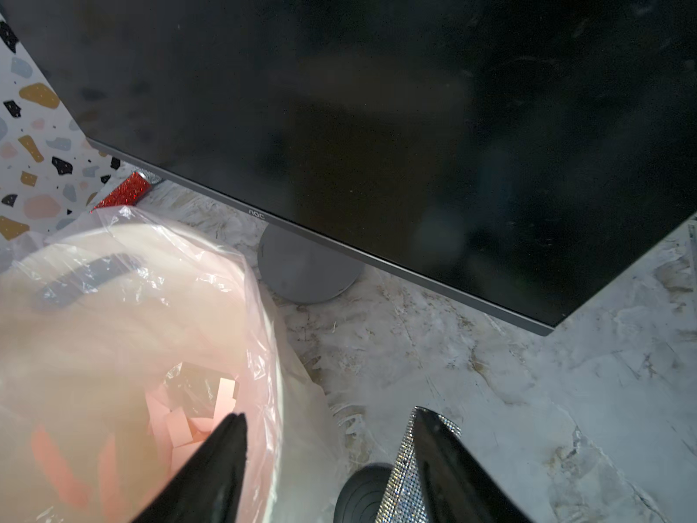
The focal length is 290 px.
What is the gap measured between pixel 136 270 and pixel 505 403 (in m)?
0.461

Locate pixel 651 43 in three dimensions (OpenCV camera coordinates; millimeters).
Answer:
(120, -81, 123)

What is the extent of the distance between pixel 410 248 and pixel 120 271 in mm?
244

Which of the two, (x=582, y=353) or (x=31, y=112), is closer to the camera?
(x=582, y=353)

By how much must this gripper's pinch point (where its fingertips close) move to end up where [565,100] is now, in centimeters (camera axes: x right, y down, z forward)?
(10.9, -12.3, 5.1)

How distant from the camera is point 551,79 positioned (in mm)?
144

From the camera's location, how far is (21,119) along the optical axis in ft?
1.721

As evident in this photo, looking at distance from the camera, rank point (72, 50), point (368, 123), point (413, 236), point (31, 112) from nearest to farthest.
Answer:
point (368, 123), point (413, 236), point (72, 50), point (31, 112)

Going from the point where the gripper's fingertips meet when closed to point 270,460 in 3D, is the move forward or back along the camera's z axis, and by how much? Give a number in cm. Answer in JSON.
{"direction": "forward", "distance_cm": 4.1}

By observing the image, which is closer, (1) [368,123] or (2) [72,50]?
(1) [368,123]

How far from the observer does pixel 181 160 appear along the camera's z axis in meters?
0.330

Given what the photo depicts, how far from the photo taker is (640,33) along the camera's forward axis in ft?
0.402

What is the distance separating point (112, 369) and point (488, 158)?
0.362 metres

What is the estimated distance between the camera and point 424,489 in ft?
0.295

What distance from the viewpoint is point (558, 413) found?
40.3 cm

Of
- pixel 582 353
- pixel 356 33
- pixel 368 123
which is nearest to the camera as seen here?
pixel 356 33

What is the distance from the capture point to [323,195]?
0.268 metres

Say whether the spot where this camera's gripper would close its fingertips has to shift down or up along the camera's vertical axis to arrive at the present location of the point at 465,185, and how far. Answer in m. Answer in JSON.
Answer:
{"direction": "up", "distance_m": 0.098}

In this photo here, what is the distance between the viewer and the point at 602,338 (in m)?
0.441

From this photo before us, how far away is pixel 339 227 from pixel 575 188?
0.589 ft

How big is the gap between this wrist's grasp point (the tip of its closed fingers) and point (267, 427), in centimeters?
6.1

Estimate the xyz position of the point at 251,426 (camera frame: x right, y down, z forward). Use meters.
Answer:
(-0.049, 0.077, 0.145)

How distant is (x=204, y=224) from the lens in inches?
22.56

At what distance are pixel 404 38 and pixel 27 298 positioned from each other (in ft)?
1.049

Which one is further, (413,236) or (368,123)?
(413,236)

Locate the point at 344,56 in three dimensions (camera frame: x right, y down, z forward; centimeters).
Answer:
(-0.3, -11.6, 17.7)

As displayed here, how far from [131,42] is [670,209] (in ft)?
1.280
